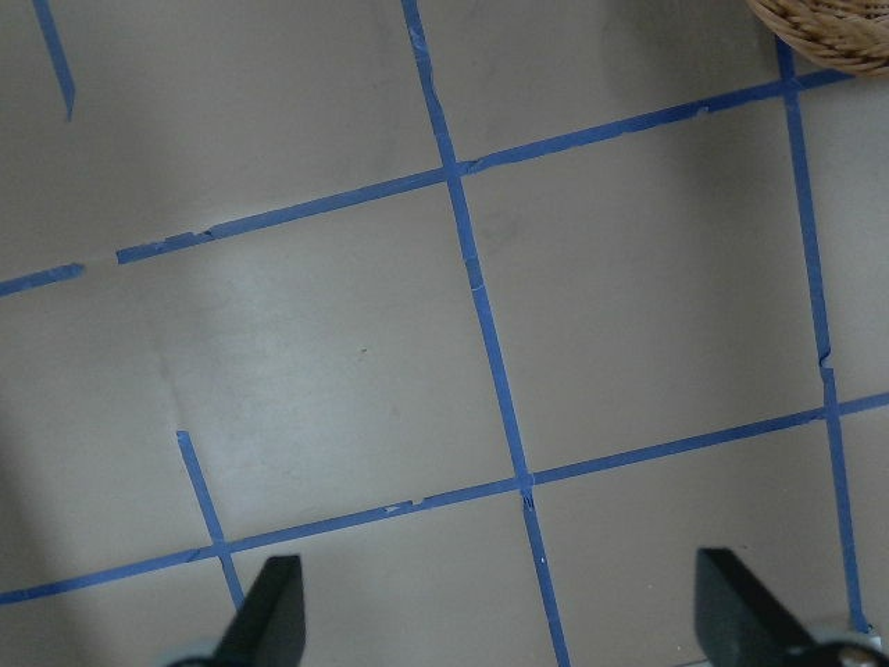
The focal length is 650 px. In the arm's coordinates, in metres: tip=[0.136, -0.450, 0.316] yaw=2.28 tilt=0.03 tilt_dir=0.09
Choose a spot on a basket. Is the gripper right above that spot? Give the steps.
Basket: at (841, 35)
Spot straight below the gripper: (472, 352)
Offset right in the image: about 0.224 m
Offset up in the image: about 0.198 m
Image right, in the arm's axes = (cos(yaw), sin(yaw)) = (cos(2.28), sin(2.28)) = (-0.651, 0.759)
Image up, in the arm's axes = (-sin(yaw), cos(yaw)) = (-0.759, -0.651)
Move = offset right * image right + offset up * image up = 0.224 * (-0.651, 0.759) + 0.198 * (-0.759, -0.651) = (-0.296, 0.041) m
Goal = tip + move = (0.136, -0.450) + (-0.296, 0.041) = (-0.160, -0.409) m
Length of the move = sqrt((-0.296)^2 + 0.041^2) = 0.299 m
Lined up (within 0.02 m)? 0.299 >= 0.02, so no
